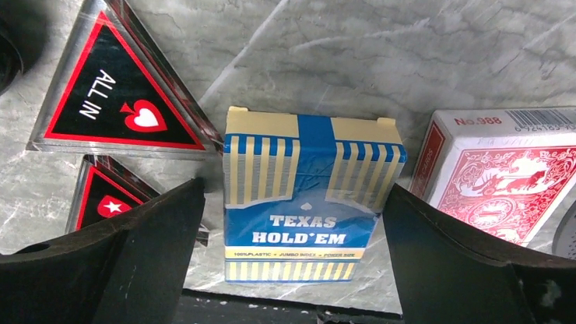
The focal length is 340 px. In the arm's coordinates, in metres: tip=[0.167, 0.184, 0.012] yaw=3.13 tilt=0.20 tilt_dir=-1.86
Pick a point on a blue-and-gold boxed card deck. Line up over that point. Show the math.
Blue-and-gold boxed card deck: pixel (310, 201)
Where the gripper would land: (290, 187)
Error right in the picture ≈ 0.007 m
Error up in the picture ≈ 0.009 m (as if seen from straight overhead; perspective puts the point's pixel below the landing spot)
Picture right, in the arm's axes = (cos(yaw), sin(yaw)) = (cos(3.13), sin(3.13)) = (-1.000, 0.012)
Picture up, in the arm's axes = (-sin(yaw), cos(yaw)) = (-0.012, -1.000)
Move = error right × picture right + error up × picture up = 0.007 × (-1.000, 0.012) + 0.009 × (-0.012, -1.000) = (-0.007, -0.009) m
New position = tip + move = (0.167, 0.184) + (-0.007, -0.009) = (0.160, 0.175) m
Length of the move = √((-0.007)² + (-0.009)²) = 0.011 m
Lined up before moving (within 0.02 m)? 0.011 < 0.02, so yes
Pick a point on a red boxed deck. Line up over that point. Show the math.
Red boxed deck: pixel (512, 170)
Where the gripper would land: (290, 187)
Error right in the picture ≈ 0.090 m
Error up in the picture ≈ 0.015 m
Picture right, in the arm's axes = (cos(yaw), sin(yaw)) = (cos(3.13), sin(3.13)) = (-1.000, 0.012)
Picture up, in the arm's axes = (-sin(yaw), cos(yaw)) = (-0.012, -1.000)
Move = error right × picture right + error up × picture up = 0.090 × (-1.000, 0.012) + 0.015 × (-0.012, -1.000) = (-0.090, -0.014) m
New position = tip + move = (0.167, 0.184) + (-0.090, -0.014) = (0.077, 0.170) m
Length of the move = √((-0.090)² + (-0.014)²) = 0.091 m
Lined up before moving (within 0.02 m)? 0.091 ≥ 0.02, so no
